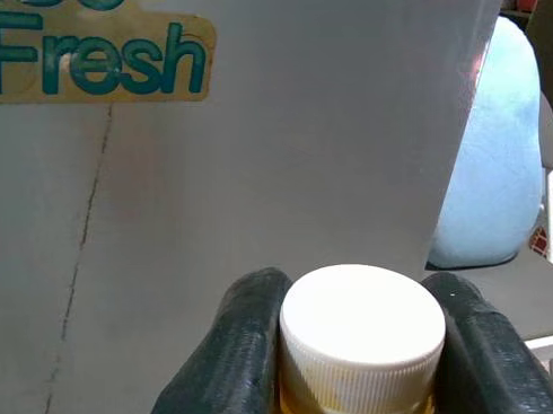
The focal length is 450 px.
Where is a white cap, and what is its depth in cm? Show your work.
Location: (362, 327)
Edge pixels: (282, 354), (439, 354)
Apparent span = 439 - 282 = 157 px
True span ≈ 2.5 cm
Depth = focal length * true span / apparent span = 450 * 2.5 / 157 = 7.2 cm
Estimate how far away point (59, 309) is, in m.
0.297
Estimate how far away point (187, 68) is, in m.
0.254
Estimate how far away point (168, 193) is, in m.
0.290
